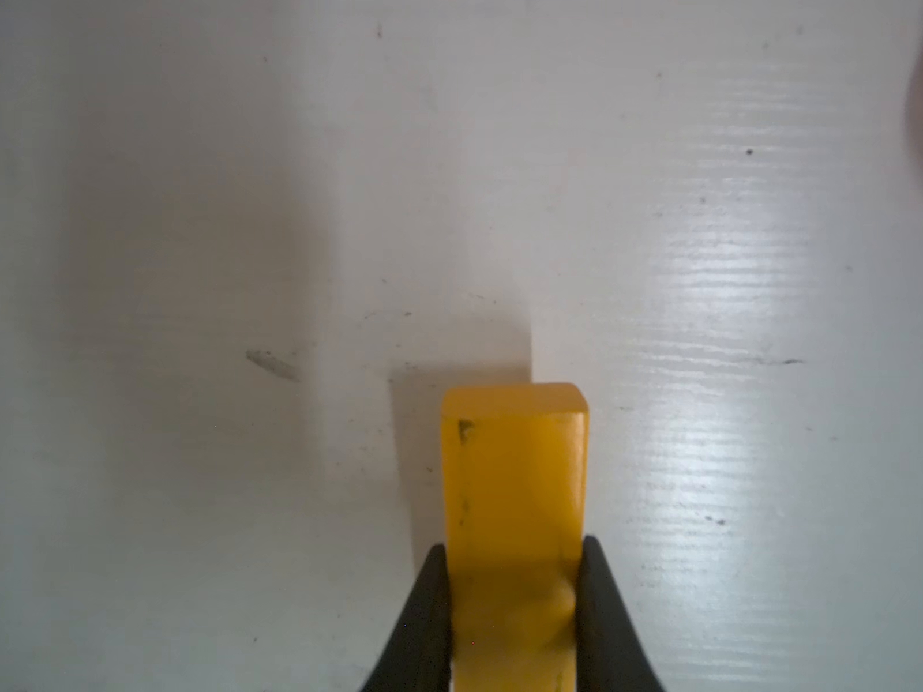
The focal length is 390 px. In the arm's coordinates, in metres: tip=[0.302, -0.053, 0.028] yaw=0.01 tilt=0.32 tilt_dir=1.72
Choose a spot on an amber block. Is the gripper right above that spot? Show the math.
Amber block: at (515, 474)
Spot straight below the gripper: (502, 561)
Offset right in the image ~ 0.003 m
Offset up in the image ~ 0.028 m
Image right, in the arm's axes = (cos(yaw), sin(yaw)) = (cos(0.01), sin(0.01)) = (1.000, 0.010)
Image up, in the arm's axes = (-sin(yaw), cos(yaw)) = (-0.010, 1.000)
Move = offset right * image right + offset up * image up = 0.003 * (1.000, 0.010) + 0.028 * (-0.010, 1.000) = (0.003, 0.028) m
Goal = tip + move = (0.302, -0.053) + (0.003, 0.028) = (0.305, -0.025) m
Distance to move = sqrt(0.003**2 + 0.028**2) = 0.028 m
Lined up (within 0.02 m)? 0.028 >= 0.02, so no
